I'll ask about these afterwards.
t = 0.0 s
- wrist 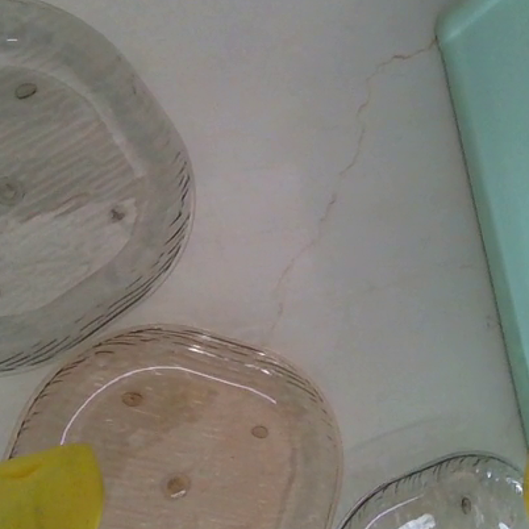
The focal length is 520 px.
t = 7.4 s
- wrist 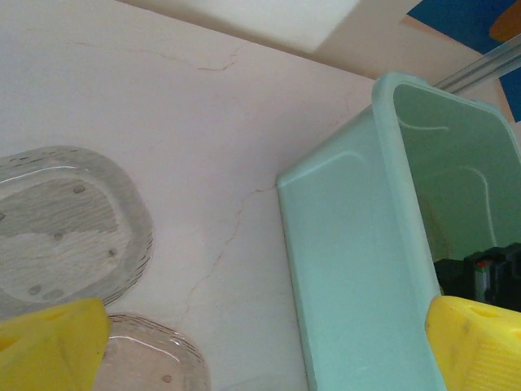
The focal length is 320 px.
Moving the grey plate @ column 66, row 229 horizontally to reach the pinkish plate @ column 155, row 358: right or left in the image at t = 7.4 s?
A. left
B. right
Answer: B. right
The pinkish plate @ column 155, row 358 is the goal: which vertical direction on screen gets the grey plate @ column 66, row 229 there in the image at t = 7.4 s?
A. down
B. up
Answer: A. down
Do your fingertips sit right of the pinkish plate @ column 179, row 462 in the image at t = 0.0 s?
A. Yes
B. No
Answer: A. Yes
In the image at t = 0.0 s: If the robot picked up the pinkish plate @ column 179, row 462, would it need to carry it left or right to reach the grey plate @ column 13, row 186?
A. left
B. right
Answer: A. left
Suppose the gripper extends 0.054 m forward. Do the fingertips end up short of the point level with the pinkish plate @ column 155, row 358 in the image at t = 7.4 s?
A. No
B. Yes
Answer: B. Yes
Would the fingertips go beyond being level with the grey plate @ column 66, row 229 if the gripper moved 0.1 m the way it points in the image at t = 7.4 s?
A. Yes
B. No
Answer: B. No
